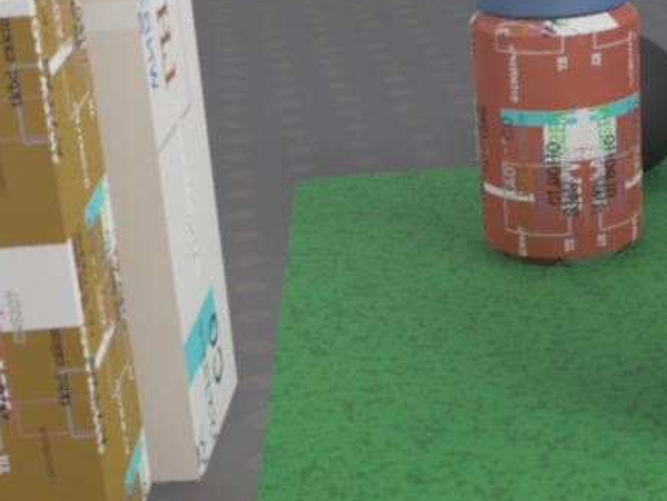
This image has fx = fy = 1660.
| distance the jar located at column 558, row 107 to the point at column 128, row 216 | 0.21 metres |
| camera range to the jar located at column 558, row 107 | 0.63 metres |
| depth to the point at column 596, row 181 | 0.64 metres |
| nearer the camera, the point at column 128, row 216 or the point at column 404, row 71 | The point at column 128, row 216 |
